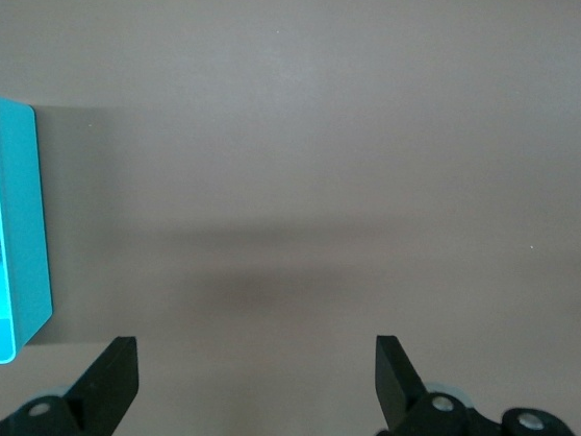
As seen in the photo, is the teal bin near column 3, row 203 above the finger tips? yes
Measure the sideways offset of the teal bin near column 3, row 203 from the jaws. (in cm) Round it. left: 31 centimetres
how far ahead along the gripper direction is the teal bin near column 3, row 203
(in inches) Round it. 12 inches
